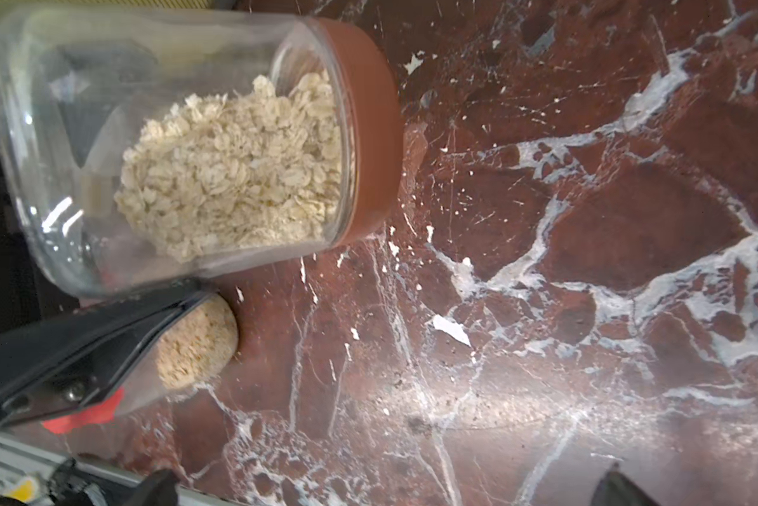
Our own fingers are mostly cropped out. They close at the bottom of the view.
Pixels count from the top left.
- Specify the displacement of the fingertips to the jar at (x=202, y=190), resolved along the gripper's left-right, up-down and forward-back axes. Round it.
- 5 cm left; 4 cm up; 6 cm forward
